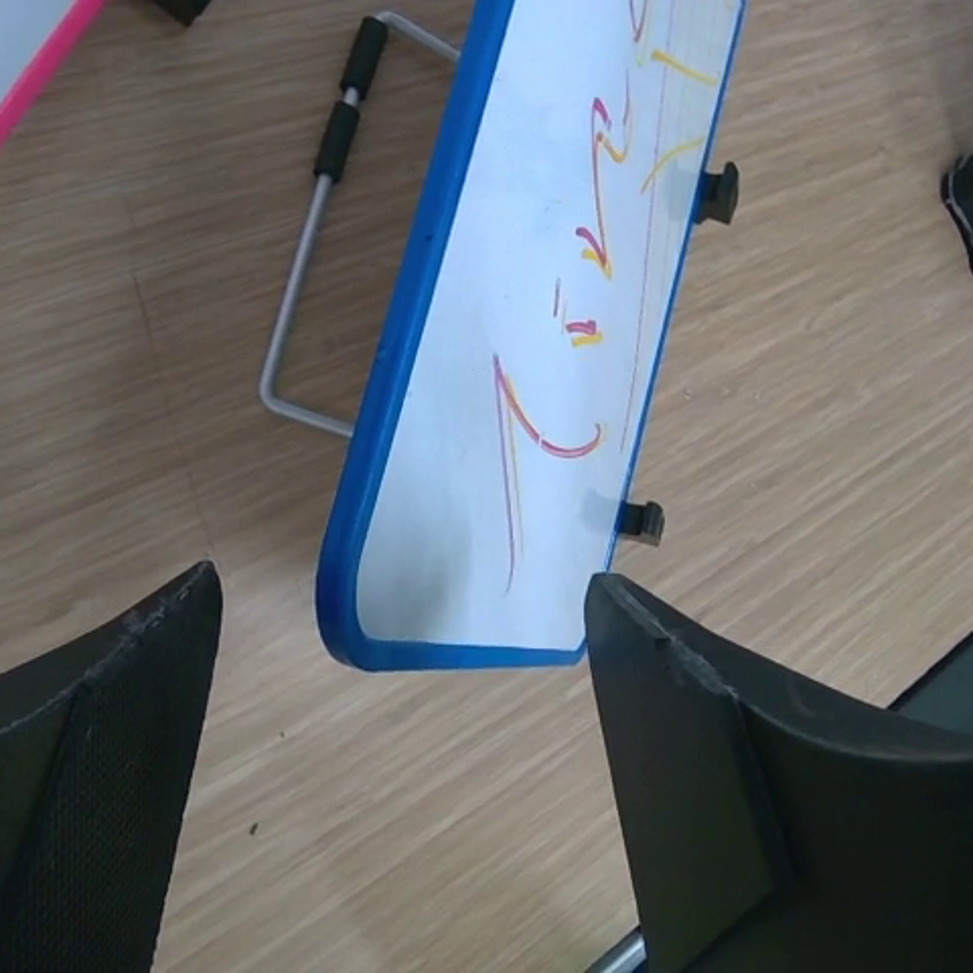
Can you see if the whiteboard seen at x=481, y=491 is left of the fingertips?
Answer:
No
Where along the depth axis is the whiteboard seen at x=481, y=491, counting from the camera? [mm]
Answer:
177
